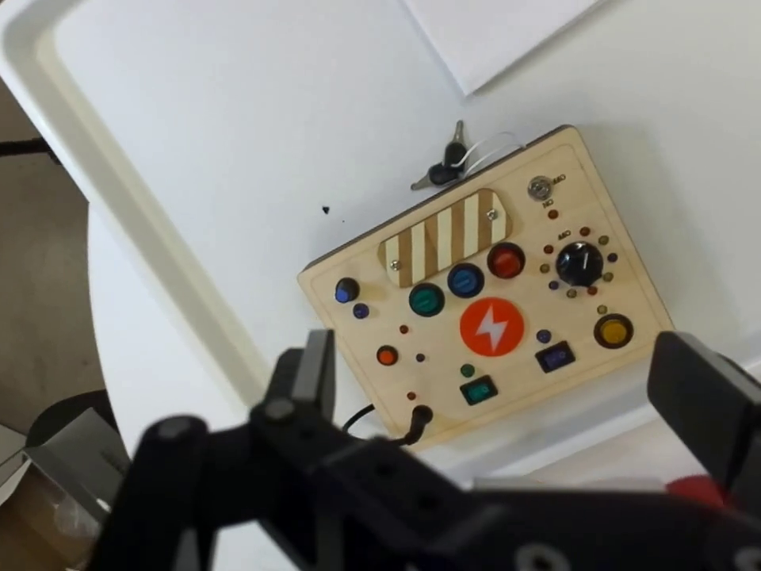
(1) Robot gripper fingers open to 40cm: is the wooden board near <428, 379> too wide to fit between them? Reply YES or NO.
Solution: NO
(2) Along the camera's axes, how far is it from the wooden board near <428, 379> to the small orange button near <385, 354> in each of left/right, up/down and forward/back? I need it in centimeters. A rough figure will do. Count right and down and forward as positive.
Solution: (-3, -2, +0)
